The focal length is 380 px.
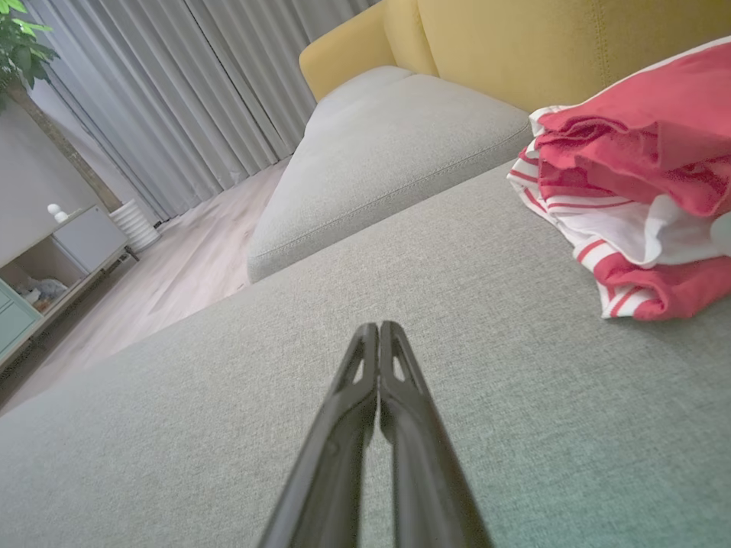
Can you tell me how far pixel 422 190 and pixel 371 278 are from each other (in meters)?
0.33

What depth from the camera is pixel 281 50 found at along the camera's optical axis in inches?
127.09

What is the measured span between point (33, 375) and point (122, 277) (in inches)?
38.20

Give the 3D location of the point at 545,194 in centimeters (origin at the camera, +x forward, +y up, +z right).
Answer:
(24.6, 5.2, 11.7)

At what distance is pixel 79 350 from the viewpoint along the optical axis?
1814mm

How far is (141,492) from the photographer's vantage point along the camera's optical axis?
0.717ft

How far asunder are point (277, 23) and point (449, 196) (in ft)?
11.29

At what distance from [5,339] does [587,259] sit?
2.52 metres

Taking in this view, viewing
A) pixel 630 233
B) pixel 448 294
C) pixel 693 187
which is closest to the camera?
pixel 693 187

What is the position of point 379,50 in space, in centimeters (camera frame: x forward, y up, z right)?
(248.0, 140.9, 8.8)

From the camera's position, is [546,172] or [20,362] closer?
[546,172]

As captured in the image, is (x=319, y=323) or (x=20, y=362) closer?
(x=319, y=323)

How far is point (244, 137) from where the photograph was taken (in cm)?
352.5

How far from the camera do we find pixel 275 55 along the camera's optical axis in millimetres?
3242

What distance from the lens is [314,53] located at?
267.7 centimetres

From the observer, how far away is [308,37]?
319.2 cm

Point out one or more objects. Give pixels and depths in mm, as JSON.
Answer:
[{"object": "backrest", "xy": [612, 46], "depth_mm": 457}]

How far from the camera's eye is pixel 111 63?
126.17 inches
